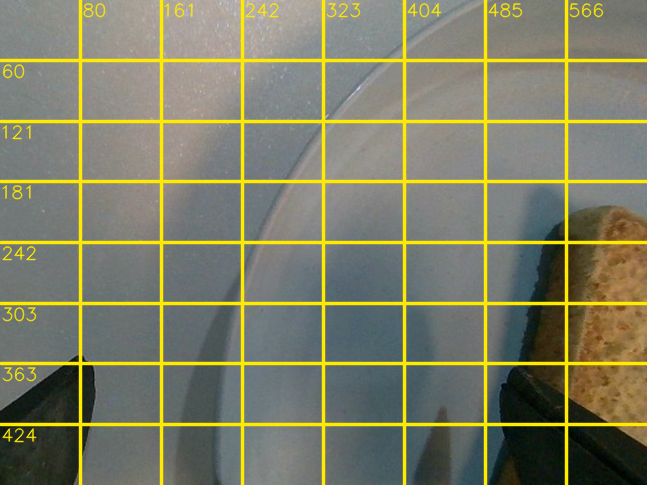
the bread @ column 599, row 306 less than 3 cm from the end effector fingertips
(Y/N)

N

